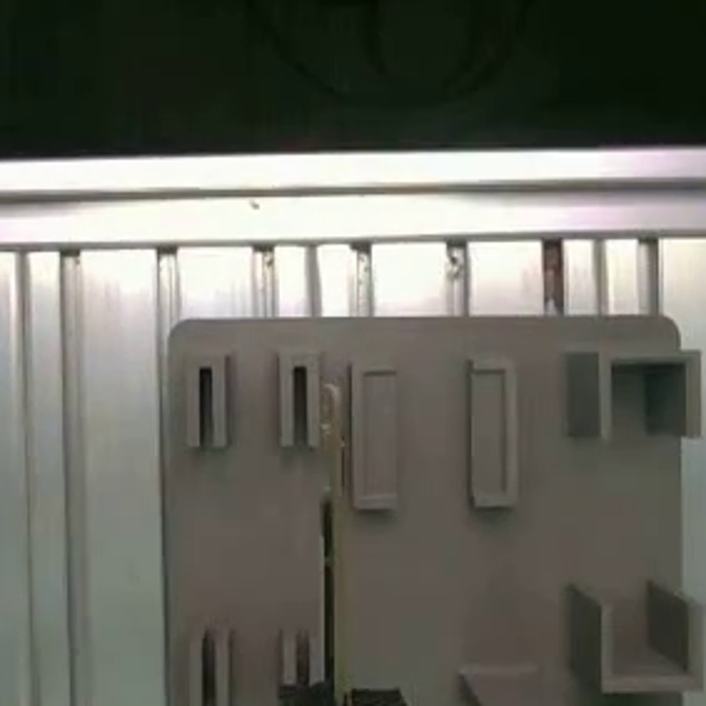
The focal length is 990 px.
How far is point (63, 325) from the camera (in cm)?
41.0
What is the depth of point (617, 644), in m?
0.396
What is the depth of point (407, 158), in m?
0.408
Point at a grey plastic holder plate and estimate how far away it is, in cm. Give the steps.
Position in the image: (510, 537)
Opposite edges: (168, 566), (680, 563)
Size in the image = sqrt((680 - 168)^2 + (566 - 563)^2) = 512 px
Physical size ≈ 20.8 cm
Depth = focal length * physical size / size in the image = 990 * 20.8 / 512 = 40.2 cm
